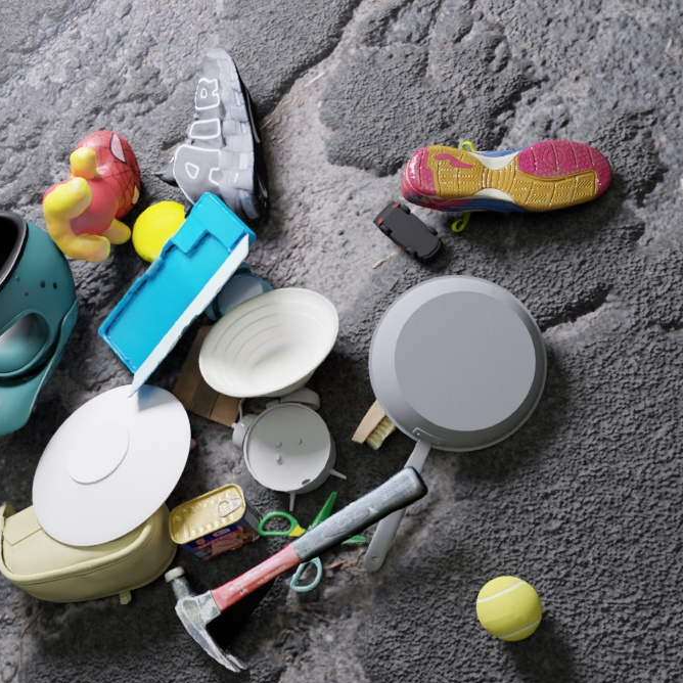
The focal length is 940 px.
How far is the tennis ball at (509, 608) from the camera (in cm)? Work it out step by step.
Opposite edges: (475, 608), (542, 608)
Physical size ≈ 6.9 cm
Size in the image = 542 − 475 = 67 px
Depth = focal length × physical size / size in the image = 940 × 6.9 / 67 = 96.8 cm
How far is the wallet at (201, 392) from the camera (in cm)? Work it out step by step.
Opposite edges: (196, 333), (232, 426)
Physical size ≈ 12.8 cm
Size in the image = √((232 − 196)² + (426 − 333)²) = 100 px
Depth = focal length × physical size / size in the image = 940 × 12.8 / 100 = 120.3 cm
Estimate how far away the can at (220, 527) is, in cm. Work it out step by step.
Opposite edges: (174, 541), (253, 507)
Physical size ≈ 10.3 cm
Size in the image = √((253 − 174)² + (541 − 507)²) = 86 px
Depth = focal length × physical size / size in the image = 940 × 10.3 / 86 = 112.6 cm
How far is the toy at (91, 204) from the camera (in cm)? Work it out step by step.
Opposite edges: (94, 132), (94, 262)
Physical size ≈ 17.8 cm
Size in the image = 262 − 132 = 130 px
Depth = focal length × physical size / size in the image = 940 × 17.8 / 130 = 128.7 cm
